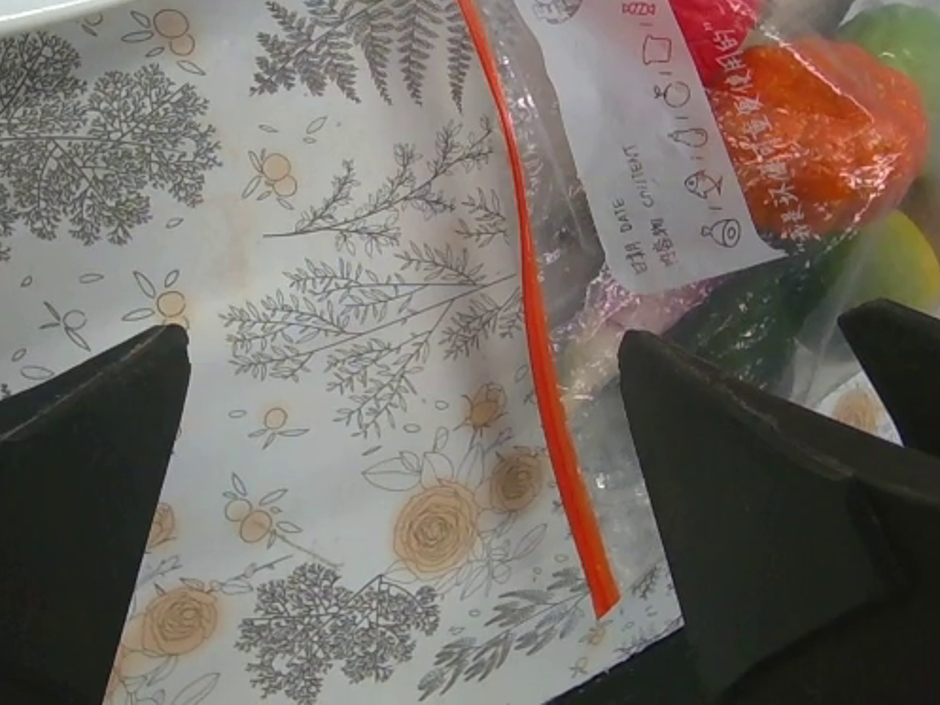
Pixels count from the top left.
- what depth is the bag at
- About 0.257 m.
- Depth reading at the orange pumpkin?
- Depth: 0.252 m.
